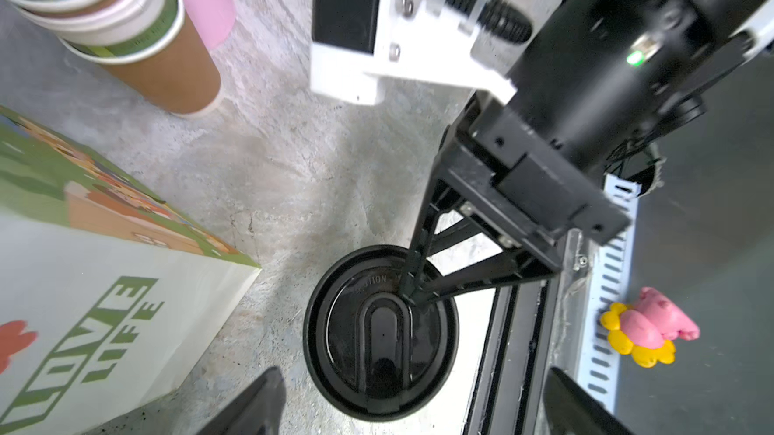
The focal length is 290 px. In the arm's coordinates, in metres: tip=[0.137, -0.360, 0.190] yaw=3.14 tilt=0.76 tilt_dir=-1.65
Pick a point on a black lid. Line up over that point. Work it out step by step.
Black lid: pixel (380, 346)
Going straight down, the gripper lands at: (402, 353)
Error right in the image ≈ -0.011 m
Error up in the image ≈ 0.002 m
Image right, in the arm's axes = (cos(yaw), sin(yaw)) = (cos(3.14), sin(3.14)) = (-1.000, 0.002)
Image up, in the arm's axes = (-sin(yaw), cos(yaw)) = (-0.002, -1.000)
Move = error right · image right + error up · image up = -0.011 · (-1.000, 0.002) + 0.002 · (-0.002, -1.000) = (0.011, -0.002) m
Goal = tip + move = (0.137, -0.360) + (0.011, -0.002) = (0.148, -0.362) m
Distance to move = √(0.011² + (-0.002)²) = 0.011 m
Lined up before moving (within 0.02 m)? 0.011 < 0.02, so yes
